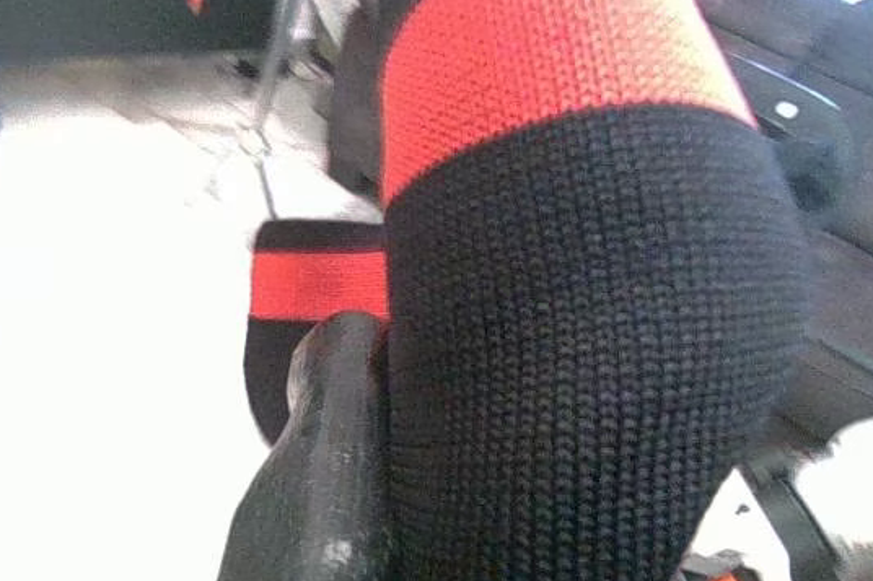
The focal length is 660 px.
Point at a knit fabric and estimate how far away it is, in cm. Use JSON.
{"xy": [596, 256], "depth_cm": 5.5}
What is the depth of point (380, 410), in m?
0.069
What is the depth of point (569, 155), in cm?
5.6
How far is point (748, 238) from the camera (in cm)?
5.8
